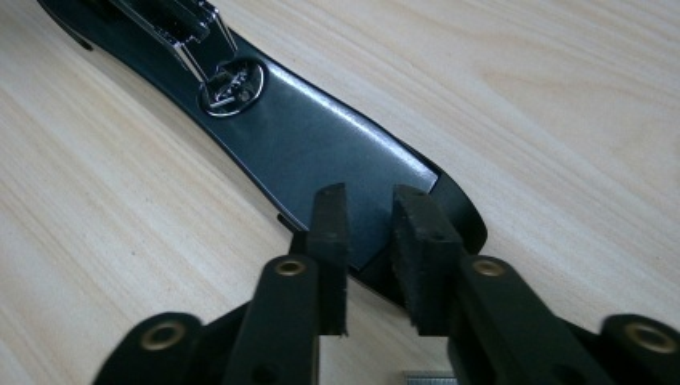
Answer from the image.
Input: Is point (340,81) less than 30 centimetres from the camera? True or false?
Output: True
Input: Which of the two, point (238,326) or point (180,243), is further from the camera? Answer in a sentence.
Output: Point (180,243) is farther.
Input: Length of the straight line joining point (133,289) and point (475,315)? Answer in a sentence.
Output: They're about 12.4 centimetres apart.
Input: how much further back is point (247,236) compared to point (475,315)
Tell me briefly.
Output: About 7.2 centimetres further away.
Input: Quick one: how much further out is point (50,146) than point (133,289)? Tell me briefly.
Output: Around 2.4 centimetres, I think.
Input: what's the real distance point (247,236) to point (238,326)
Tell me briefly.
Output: About 6.9 centimetres.
